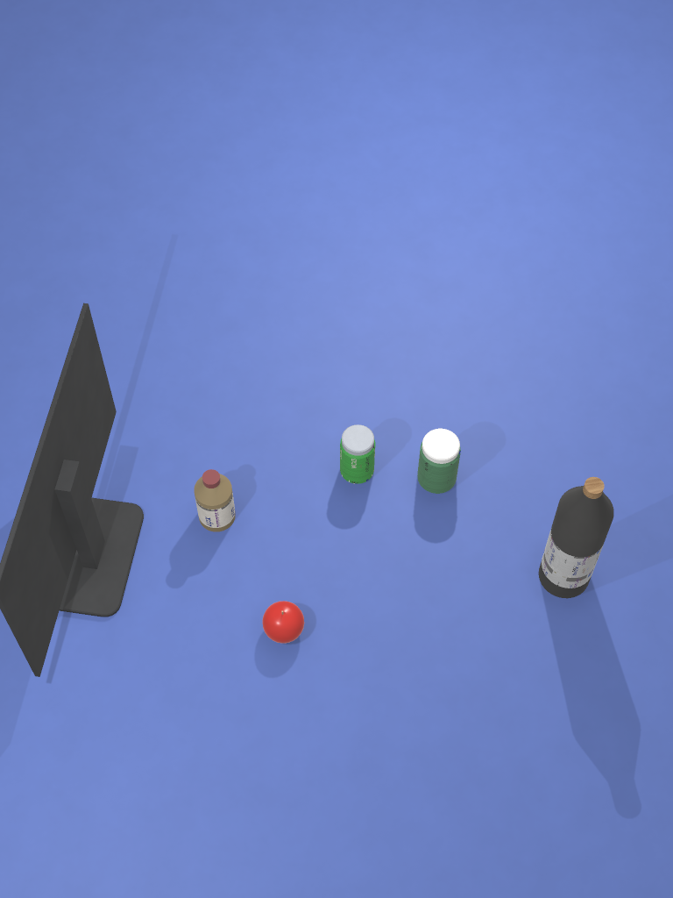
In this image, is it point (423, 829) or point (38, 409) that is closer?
point (423, 829)

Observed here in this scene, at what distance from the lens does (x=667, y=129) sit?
2.824 m

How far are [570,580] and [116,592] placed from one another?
76.9 centimetres

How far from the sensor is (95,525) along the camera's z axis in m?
2.213

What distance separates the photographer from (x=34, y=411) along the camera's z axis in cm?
244.2

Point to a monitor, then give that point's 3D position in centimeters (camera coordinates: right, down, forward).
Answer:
(61,513), at (-43.9, 10.3, 209.4)

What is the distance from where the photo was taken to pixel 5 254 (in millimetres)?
2639

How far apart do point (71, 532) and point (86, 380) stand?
252mm

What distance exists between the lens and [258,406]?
8.034ft

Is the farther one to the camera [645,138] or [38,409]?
[645,138]

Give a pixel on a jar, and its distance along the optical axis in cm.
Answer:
(438, 460), 225.4 cm

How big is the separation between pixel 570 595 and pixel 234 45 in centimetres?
150.5

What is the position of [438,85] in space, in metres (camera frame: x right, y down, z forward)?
(0.225, -0.801, 2.892)

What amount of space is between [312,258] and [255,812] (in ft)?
3.672

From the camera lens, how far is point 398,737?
211.5cm

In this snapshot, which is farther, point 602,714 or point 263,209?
point 263,209

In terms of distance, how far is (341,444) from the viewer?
7.529 ft

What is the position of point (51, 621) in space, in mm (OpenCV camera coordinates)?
(-460, 278, 2115)

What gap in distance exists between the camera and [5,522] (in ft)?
7.611
